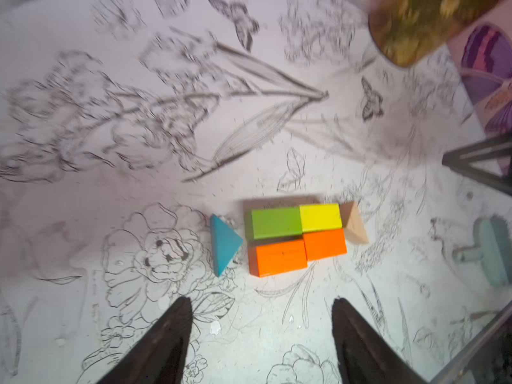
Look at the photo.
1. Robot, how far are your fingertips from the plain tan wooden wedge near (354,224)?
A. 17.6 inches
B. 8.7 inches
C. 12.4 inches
B. 8.7 inches
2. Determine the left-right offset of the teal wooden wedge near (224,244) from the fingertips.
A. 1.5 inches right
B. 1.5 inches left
B. 1.5 inches left
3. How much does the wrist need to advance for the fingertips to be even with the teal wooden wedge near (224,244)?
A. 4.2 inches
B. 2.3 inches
A. 4.2 inches
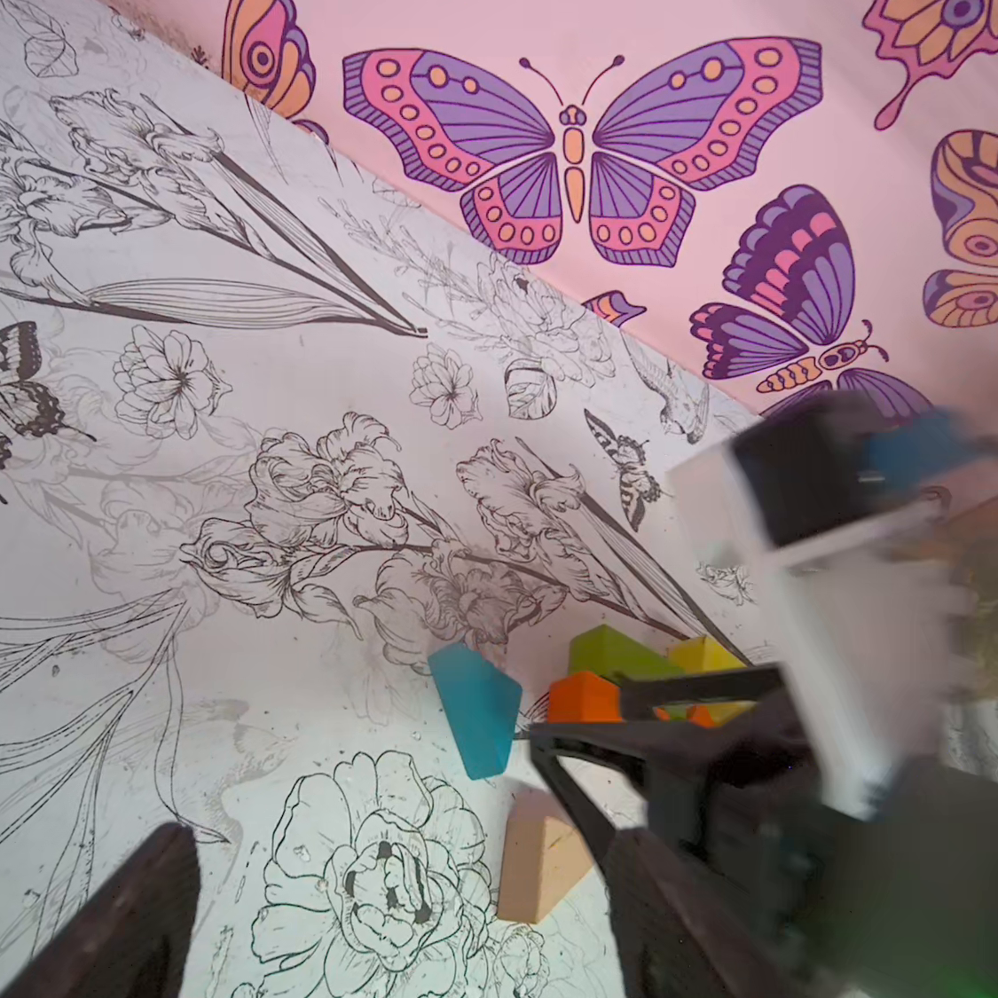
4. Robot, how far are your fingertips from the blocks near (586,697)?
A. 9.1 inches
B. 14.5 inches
A. 9.1 inches
